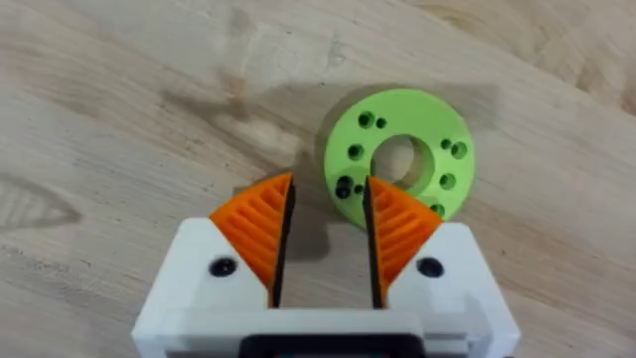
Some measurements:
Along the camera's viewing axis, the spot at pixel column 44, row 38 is 19.2 cm out.
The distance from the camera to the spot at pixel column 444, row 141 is 20.9 cm.
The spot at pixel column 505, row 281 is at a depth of 24.3 cm.
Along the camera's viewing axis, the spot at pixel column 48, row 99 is 19.5 cm out.
